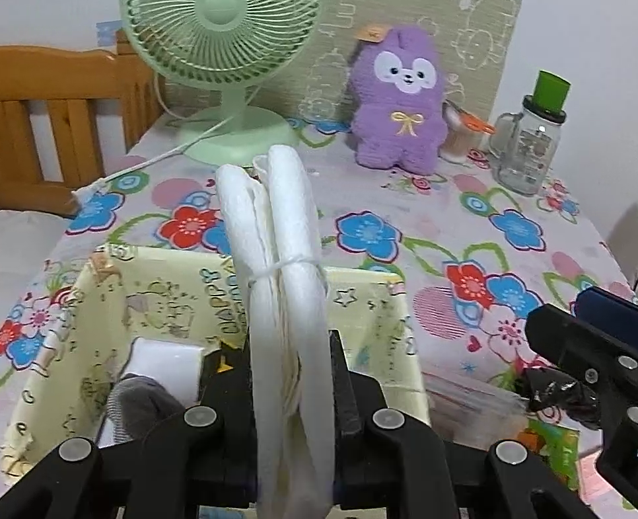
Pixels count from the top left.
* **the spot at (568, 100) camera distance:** 23.8 in.
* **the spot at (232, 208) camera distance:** 3.6 in.
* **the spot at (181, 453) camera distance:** 2.7 in.
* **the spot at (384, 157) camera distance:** 21.2 in.
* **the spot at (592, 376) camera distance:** 4.1 in.
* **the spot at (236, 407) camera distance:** 3.4 in.
